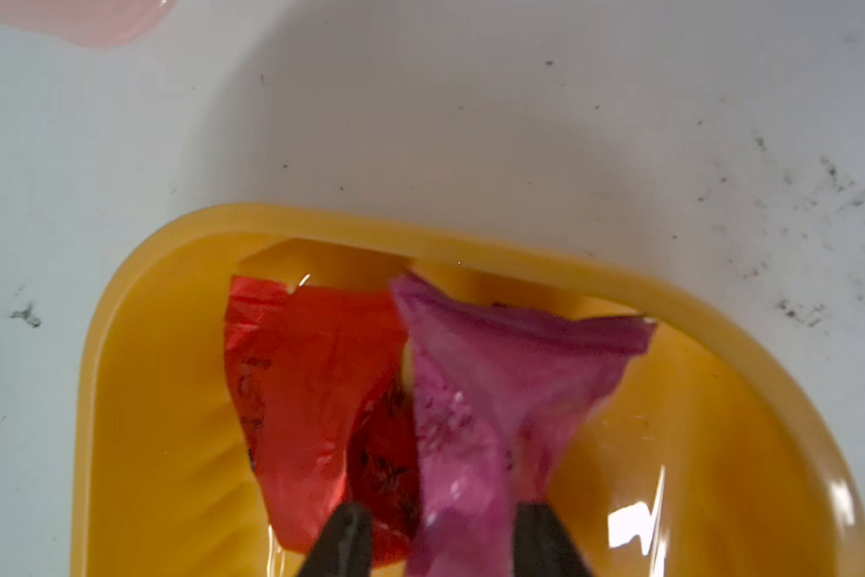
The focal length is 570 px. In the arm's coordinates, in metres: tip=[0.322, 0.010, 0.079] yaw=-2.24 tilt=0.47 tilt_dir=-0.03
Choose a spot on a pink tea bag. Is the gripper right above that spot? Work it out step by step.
Pink tea bag: pixel (513, 370)
Spot straight below the gripper: (449, 499)
Offset right in the image ≈ 0.010 m
Offset up in the image ≈ 0.022 m
Image right, in the arm's axes = (cos(yaw), sin(yaw)) = (cos(-2.24), sin(-2.24)) = (-0.620, -0.784)
Image up, in the arm's axes = (-sin(yaw), cos(yaw)) = (0.784, -0.620)
Move = offset right * image right + offset up * image up = 0.010 * (-0.620, -0.784) + 0.022 * (0.784, -0.620) = (0.011, -0.021) m
New position = tip + move = (0.322, 0.010) + (0.011, -0.021) = (0.333, -0.011) m
Distance to move = sqrt(0.011^2 + (-0.021)^2) = 0.024 m
Lined up (within 0.02 m)? 0.024 >= 0.02, so no
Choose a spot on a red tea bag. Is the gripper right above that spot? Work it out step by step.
Red tea bag: pixel (310, 343)
Spot straight below the gripper: (449, 499)
Offset right in the image ≈ -0.039 m
Offset up in the image ≈ 0.019 m
Image right, in the arm's axes = (cos(yaw), sin(yaw)) = (cos(-2.24), sin(-2.24)) = (-0.620, -0.784)
Image up, in the arm's axes = (-sin(yaw), cos(yaw)) = (0.784, -0.620)
Move = offset right * image right + offset up * image up = -0.039 * (-0.620, -0.784) + 0.019 * (0.784, -0.620) = (0.039, 0.019) m
New position = tip + move = (0.322, 0.010) + (0.039, 0.019) = (0.361, 0.029) m
Distance to move = sqrt(0.039^2 + 0.019^2) = 0.043 m
Lined up (within 0.02 m)? 0.043 >= 0.02, so no
